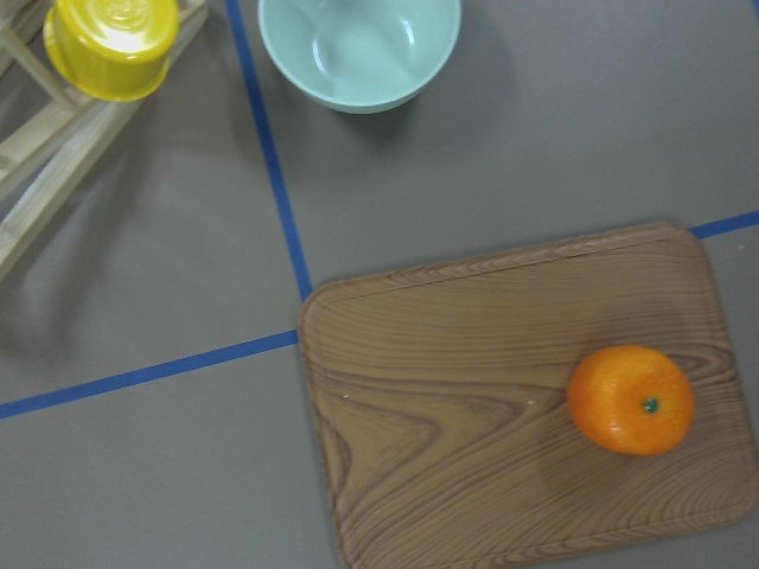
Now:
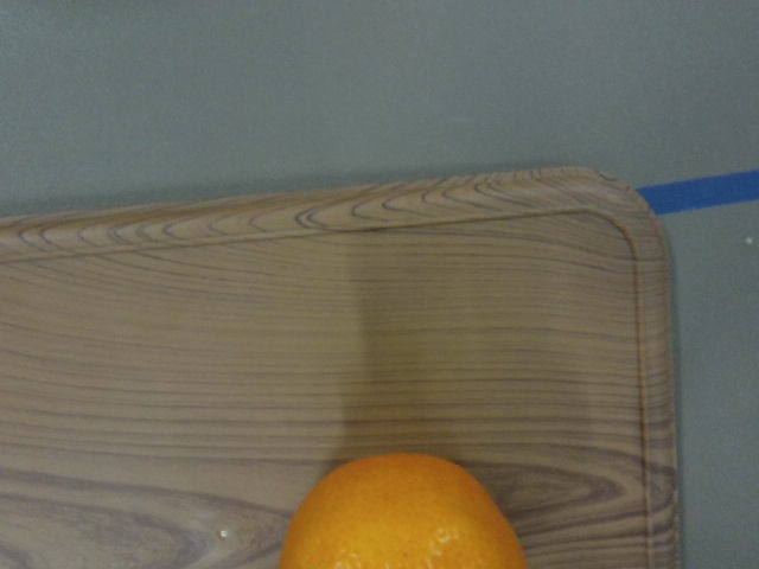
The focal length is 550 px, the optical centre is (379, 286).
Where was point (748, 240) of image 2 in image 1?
[740, 247]
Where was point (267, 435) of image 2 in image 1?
[545, 352]
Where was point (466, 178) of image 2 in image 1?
[614, 231]
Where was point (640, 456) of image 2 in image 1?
[715, 345]
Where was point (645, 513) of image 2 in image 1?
[722, 372]
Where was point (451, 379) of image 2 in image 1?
[624, 318]
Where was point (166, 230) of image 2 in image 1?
[491, 264]
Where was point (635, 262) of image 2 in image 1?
[694, 258]
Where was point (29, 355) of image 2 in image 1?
[433, 325]
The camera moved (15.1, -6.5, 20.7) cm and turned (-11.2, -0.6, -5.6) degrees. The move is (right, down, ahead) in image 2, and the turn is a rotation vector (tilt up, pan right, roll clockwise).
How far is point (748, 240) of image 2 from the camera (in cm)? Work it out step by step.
Match in image 1: (740, 247)
Lens distortion: small
Corrected for the turn = (740, 247) rotated by (11.2, 0.6, 5.6) degrees = (766, 173)
Shift in y = 173 − 240 = -67 px
Pixels from centre = 173 − 286 = -113 px
Depth = (focal length × move down − pixels from centre × move ahead) / shift = (550 × (-6.5) − (-113) × 20.7) / (-67) = (-3575 − (-2339.1)) / (-67) = -1235.9 / (-67) = 18.4 cm
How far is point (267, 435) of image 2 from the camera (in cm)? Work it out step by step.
Match in image 1: (545, 352)
Lens distortion: small
Corrected for the turn = (545, 352) rotated by (11.2, 0.6, 5.6) degrees = (548, 260)
Shift in x = 548 − 267 = 281 px
Pixels from centre = 548 − 379 = 169 px
Depth = (focal length × move right − pixels from centre × move ahead) / shift = (550 × 15.1 − 169 × 20.7) / 281 = (8305 − 3498.3) / 281 = 4806.7 / 281 = 17.1 cm
